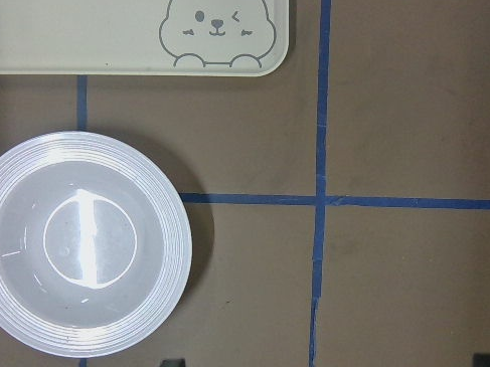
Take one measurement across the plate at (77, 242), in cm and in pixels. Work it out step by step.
Real size ≈ 22.5 cm
Edges: (80, 132), (80, 357)
Apparent size = 357 - 132 = 225 px
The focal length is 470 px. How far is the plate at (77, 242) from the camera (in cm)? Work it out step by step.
Distance = focal length · real size / apparent size = 470 · 22.5 / 225 = 47.0 cm
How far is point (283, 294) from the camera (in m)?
0.497
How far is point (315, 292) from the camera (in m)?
0.497
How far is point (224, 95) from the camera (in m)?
0.477
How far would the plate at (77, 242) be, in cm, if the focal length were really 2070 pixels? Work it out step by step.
Distance = focal length · real size / apparent size = 2070 · 22.5 / 225 = 207.0 cm
